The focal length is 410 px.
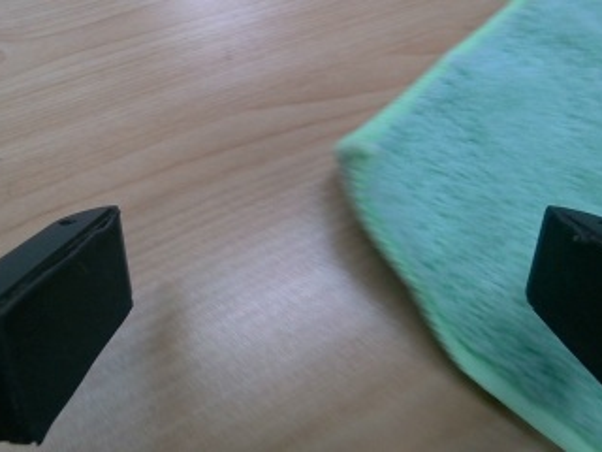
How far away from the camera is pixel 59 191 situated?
125 millimetres

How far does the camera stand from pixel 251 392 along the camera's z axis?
0.102 meters

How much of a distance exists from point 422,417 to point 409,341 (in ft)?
0.060

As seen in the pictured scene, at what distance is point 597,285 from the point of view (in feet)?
0.235

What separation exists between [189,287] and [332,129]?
0.068 meters

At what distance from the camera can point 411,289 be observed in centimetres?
11.4

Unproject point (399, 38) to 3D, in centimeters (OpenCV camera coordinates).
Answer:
(3.8, -7.2, 15.5)

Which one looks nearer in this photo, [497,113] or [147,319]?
[147,319]

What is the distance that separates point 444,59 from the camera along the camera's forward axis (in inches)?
5.95

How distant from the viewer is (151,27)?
156 millimetres

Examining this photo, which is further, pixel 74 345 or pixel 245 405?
pixel 245 405

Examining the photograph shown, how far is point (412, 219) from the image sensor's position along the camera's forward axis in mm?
123

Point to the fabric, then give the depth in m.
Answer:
[563, 170], 0.131 m

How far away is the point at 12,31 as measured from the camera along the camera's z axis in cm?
15.4

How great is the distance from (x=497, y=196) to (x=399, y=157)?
3.3 centimetres

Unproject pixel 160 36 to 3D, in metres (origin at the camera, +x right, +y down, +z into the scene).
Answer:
(-0.053, -0.071, 0.154)

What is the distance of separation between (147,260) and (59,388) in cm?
5.3

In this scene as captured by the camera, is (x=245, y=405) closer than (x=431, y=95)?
Yes
